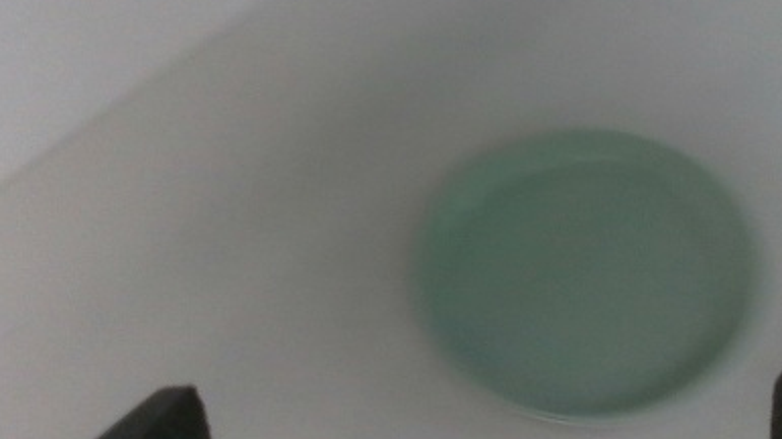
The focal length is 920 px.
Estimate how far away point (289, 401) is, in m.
0.503
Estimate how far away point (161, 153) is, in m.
0.650
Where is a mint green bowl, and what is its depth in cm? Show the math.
Pixel: (585, 248)
Endpoints: (417, 275), (754, 275)
Size in pixels = 754 - 417 = 337 px
True size ≈ 18.9 cm
Depth = focal length × true size / size in pixels = 920 × 18.9 / 337 = 51.6 cm
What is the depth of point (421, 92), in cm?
64.5
